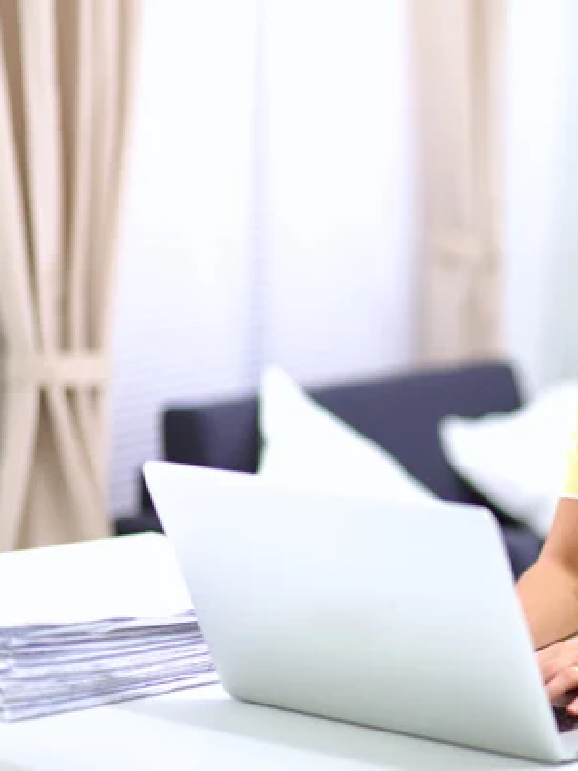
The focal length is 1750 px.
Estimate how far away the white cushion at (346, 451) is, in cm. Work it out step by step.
Opposite edges: (266, 367), (432, 499)
Physical span ≈ 40.4 cm
Span in the image = √((432 - 266)² + (499 - 367)²) = 212 px
Distance from the camera = focal length · physical span / span in the image = 1750 · 40.4 / 212 = 333.5 cm
